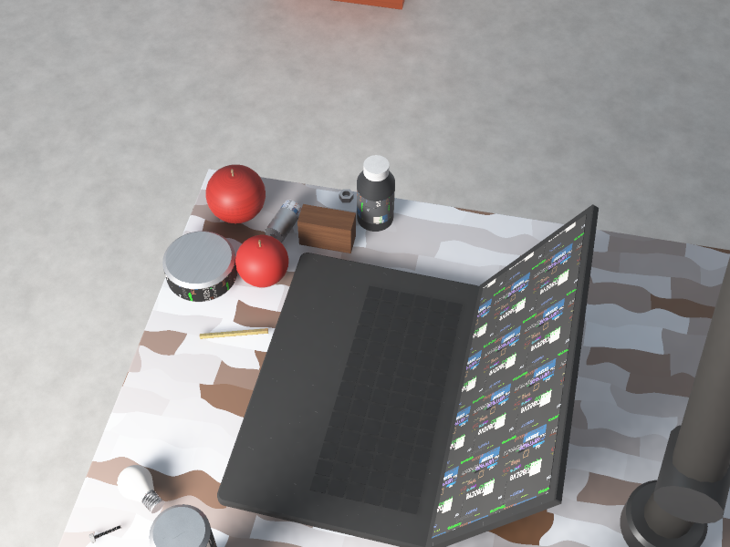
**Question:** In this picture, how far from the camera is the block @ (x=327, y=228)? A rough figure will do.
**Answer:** roughly 1153 millimetres

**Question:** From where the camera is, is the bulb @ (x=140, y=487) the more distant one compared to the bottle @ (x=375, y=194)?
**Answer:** no

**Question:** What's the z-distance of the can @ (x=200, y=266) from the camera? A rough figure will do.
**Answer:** roughly 1127 millimetres

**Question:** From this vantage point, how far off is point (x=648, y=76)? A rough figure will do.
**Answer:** roughly 2657 millimetres

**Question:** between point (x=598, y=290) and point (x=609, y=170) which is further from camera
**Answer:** point (x=609, y=170)

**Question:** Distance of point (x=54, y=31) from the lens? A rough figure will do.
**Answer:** roughly 2751 millimetres

